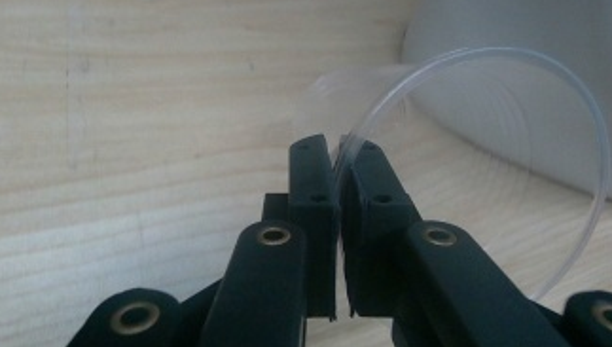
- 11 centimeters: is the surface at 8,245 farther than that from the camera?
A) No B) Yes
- B)
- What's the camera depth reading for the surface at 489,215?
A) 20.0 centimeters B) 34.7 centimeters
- A)
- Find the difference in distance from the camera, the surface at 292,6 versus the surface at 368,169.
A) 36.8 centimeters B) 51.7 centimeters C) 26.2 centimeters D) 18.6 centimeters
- D)
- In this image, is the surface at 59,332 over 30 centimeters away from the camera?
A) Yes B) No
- B)
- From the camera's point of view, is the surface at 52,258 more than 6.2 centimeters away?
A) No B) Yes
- B)
